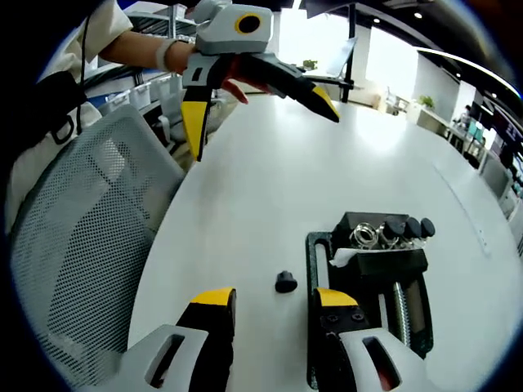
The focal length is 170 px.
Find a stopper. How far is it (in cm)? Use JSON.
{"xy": [285, 282], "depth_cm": 13.3}
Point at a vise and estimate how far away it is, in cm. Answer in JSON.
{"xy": [384, 265], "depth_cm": 10.8}
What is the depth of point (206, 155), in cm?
28.8
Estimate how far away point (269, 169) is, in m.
0.26
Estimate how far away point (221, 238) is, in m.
0.18
